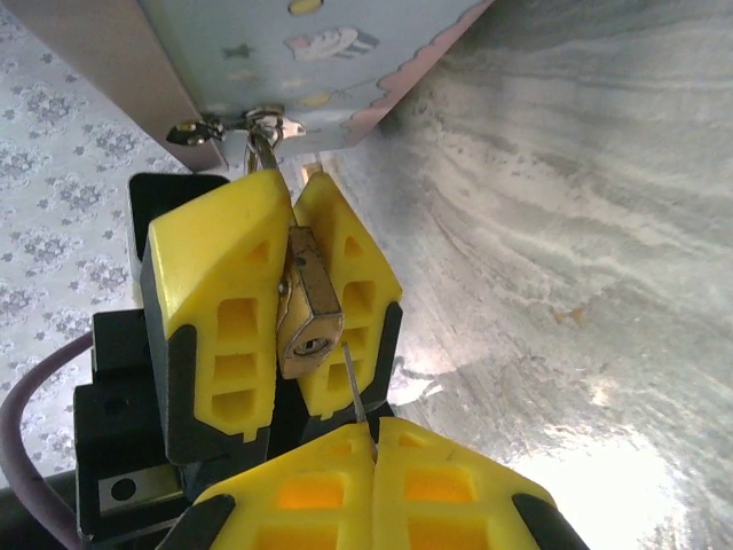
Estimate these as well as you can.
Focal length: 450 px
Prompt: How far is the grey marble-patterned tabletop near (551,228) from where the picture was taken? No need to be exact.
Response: ~10cm

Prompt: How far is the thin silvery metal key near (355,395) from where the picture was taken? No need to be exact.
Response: ~11cm

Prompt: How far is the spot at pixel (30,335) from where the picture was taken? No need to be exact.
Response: ~62cm

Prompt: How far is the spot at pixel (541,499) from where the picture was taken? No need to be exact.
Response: ~6cm

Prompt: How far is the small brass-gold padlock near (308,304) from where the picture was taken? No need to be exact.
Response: ~10cm

